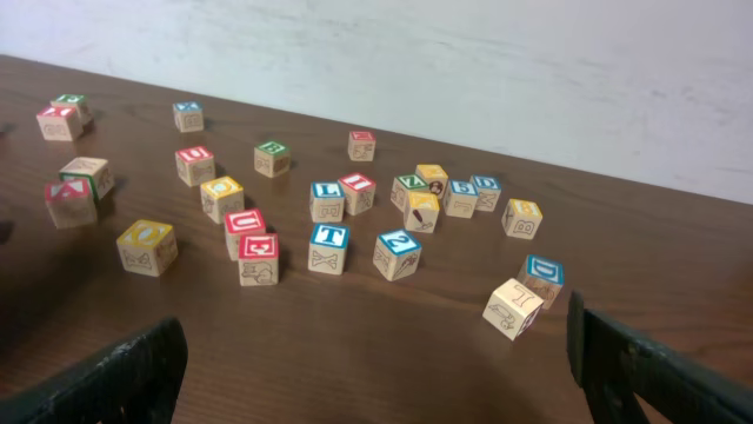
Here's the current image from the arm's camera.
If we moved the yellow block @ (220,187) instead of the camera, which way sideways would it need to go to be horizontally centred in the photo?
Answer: right
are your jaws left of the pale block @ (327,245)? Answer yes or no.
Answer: no
